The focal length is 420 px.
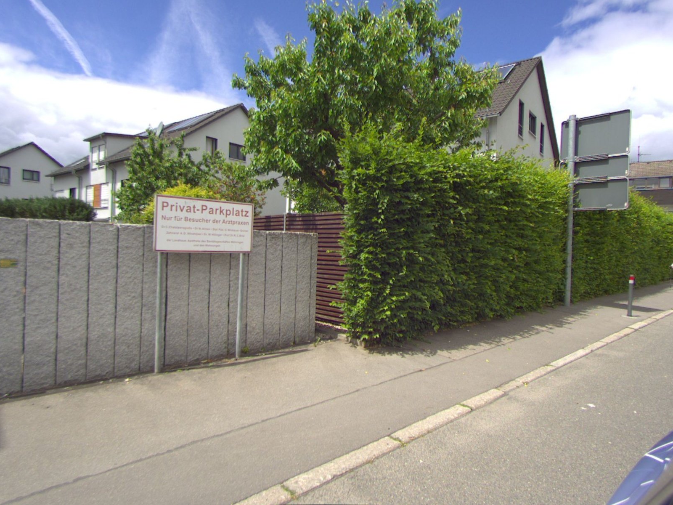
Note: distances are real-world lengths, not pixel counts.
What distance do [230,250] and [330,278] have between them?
2.49 meters

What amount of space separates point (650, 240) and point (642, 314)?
7.26m

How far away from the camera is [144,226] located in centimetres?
453

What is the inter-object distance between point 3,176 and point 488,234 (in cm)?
4869

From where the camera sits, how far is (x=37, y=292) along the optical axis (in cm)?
392

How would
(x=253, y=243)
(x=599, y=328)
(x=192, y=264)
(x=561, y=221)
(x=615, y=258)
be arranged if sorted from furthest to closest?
(x=615, y=258)
(x=561, y=221)
(x=599, y=328)
(x=253, y=243)
(x=192, y=264)

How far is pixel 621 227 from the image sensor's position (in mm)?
12824

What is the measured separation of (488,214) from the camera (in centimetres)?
755

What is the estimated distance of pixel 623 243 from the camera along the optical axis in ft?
42.3

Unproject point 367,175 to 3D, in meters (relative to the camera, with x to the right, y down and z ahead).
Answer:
(0.43, -1.02, 5.75)

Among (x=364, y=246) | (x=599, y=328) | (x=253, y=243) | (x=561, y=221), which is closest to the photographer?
(x=253, y=243)

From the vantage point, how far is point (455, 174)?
6.65 m

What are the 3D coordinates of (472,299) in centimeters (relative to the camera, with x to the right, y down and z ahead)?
(240, 79, 748)

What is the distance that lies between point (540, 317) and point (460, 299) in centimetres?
258

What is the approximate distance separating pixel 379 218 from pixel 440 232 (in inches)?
54.8

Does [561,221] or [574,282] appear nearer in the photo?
[561,221]

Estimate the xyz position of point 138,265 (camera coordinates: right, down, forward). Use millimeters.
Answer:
(-2169, 135, 4505)

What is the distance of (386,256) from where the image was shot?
586 centimetres

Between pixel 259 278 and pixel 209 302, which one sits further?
pixel 259 278

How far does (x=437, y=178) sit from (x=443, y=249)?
1.05 m

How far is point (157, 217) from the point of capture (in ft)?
14.4

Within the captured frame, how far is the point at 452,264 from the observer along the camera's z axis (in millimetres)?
6907

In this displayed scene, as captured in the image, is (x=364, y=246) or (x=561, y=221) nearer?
(x=364, y=246)
